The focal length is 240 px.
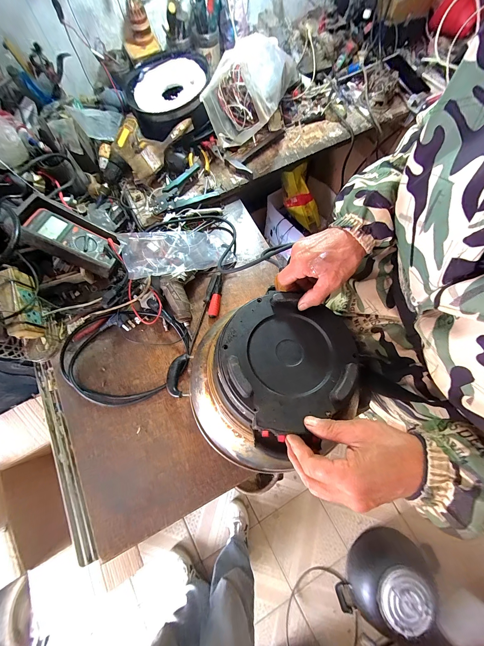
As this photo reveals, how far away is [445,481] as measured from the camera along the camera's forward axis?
217 millimetres

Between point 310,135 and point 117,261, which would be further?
point 310,135

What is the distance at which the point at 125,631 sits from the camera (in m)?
0.989

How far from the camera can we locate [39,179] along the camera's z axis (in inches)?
25.04

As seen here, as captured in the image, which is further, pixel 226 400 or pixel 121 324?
pixel 121 324

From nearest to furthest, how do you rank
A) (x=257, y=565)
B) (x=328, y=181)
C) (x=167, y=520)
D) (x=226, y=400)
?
(x=226, y=400), (x=167, y=520), (x=257, y=565), (x=328, y=181)

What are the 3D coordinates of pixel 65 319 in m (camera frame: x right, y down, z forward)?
(-0.430, -0.009, 0.584)

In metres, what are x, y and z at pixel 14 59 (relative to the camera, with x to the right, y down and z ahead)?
(-0.636, -0.736, 0.672)

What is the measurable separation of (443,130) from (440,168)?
33 millimetres

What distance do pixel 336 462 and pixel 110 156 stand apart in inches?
34.83

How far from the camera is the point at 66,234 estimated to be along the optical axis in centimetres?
56.2

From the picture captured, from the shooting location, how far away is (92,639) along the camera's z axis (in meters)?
0.950

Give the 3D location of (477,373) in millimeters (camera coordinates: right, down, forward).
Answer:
(203, 44, 207)

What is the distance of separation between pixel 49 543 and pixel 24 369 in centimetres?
71.4

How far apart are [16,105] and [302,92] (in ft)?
2.880

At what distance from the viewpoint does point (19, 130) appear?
59.8 centimetres

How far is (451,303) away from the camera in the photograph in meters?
0.188

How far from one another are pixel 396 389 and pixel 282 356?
18.8 cm

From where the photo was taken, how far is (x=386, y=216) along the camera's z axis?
0.286m

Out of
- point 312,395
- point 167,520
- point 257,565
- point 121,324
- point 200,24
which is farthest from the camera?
point 257,565

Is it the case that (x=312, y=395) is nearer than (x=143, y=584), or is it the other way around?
(x=312, y=395)

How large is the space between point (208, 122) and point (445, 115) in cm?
68.8

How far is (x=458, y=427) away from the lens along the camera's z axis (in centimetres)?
23.6
